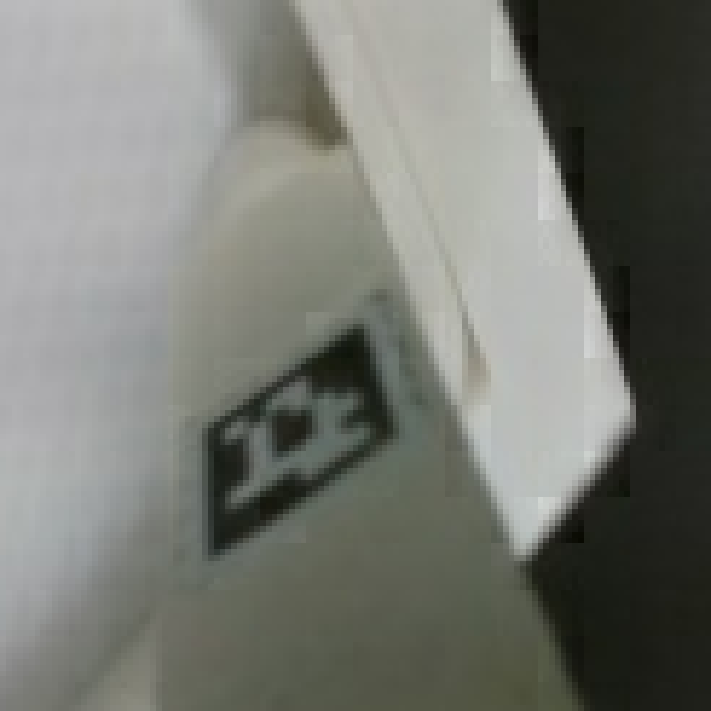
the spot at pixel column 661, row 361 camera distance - 198 millimetres
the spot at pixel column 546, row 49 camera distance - 183 millimetres
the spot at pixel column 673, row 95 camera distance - 188 millimetres
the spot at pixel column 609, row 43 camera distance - 185 millimetres
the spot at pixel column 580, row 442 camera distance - 169 millimetres
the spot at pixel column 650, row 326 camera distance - 196 millimetres
